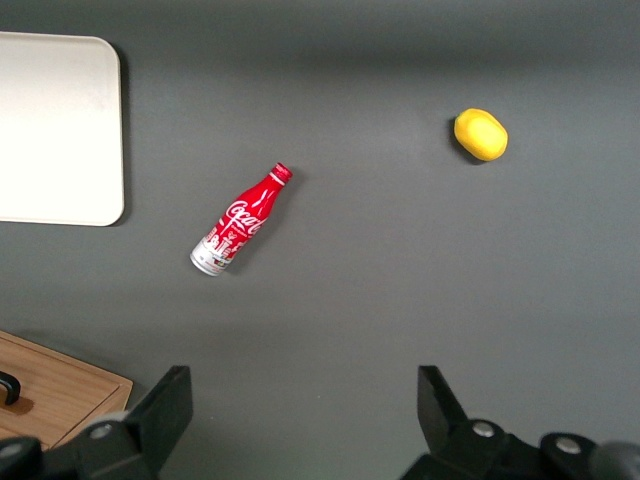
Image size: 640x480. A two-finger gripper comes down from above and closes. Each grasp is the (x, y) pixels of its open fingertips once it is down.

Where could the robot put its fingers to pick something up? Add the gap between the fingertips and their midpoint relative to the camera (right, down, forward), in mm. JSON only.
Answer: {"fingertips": [[460, 155], [494, 114]], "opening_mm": 74, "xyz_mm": [220, -152, 552]}

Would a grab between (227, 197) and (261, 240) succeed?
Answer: Yes

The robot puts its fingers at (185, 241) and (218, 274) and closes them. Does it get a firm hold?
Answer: No

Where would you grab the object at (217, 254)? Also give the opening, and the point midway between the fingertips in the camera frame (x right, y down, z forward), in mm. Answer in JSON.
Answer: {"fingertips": [[226, 201], [264, 233]], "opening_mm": 72, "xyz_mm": [-116, -33, 568]}

